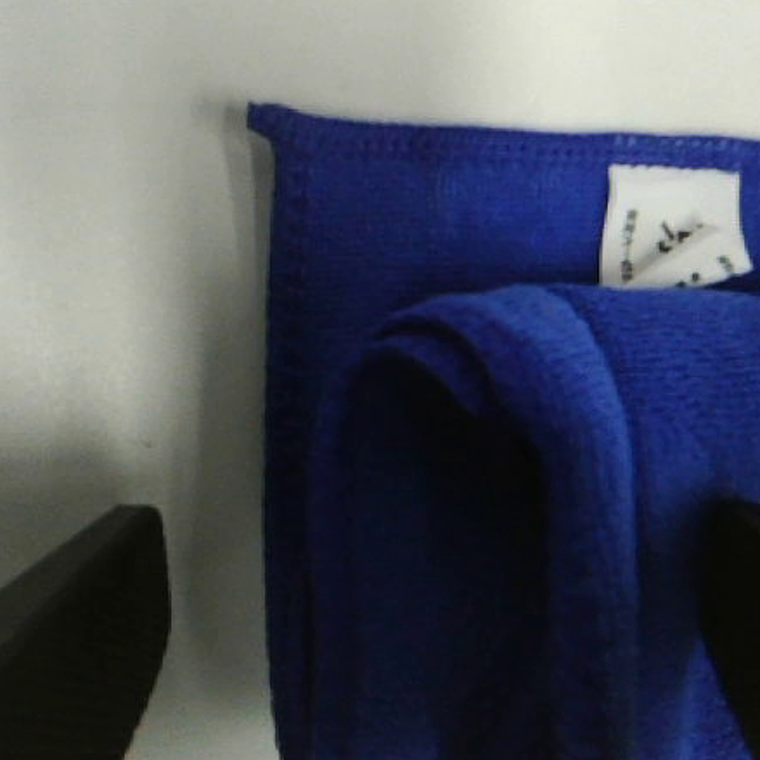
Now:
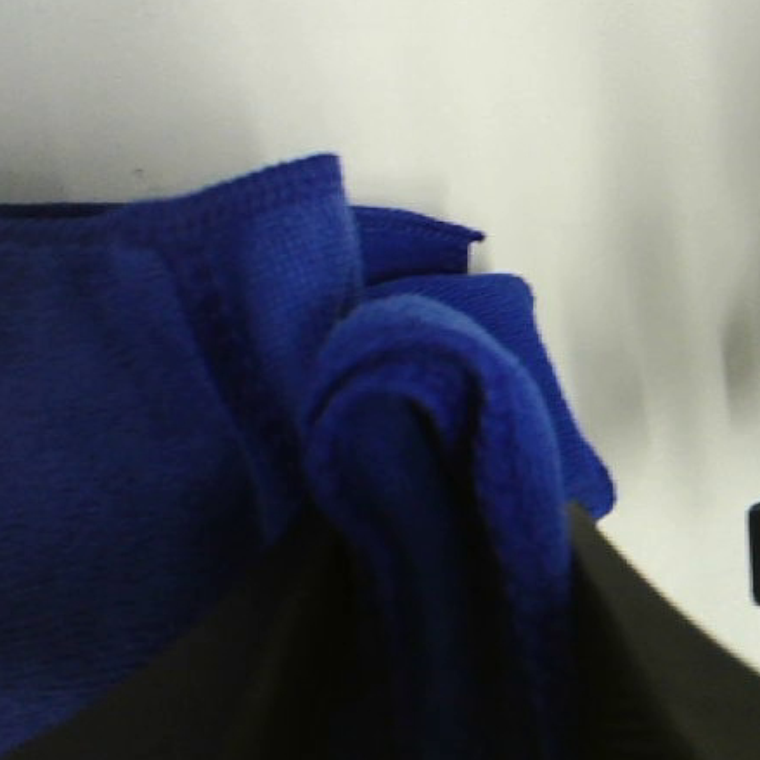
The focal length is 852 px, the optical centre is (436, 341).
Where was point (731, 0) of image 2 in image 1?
out of view
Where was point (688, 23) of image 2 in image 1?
out of view
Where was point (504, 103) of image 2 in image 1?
out of view
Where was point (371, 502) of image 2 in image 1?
moved
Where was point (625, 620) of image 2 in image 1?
on the gripper
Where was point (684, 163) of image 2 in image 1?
out of view
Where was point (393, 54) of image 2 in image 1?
out of view
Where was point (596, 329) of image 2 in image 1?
out of view
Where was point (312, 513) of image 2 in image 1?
on the gripper
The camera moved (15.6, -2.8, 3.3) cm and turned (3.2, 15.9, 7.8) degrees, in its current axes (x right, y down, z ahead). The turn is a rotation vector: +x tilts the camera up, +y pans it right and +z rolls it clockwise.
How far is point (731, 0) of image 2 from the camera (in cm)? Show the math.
Same point in image 1: out of view, so can't triangulate
Depth: about 29.7 cm
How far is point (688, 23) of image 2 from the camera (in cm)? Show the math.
Same point in image 1: out of view, so can't triangulate
Depth: about 28.5 cm
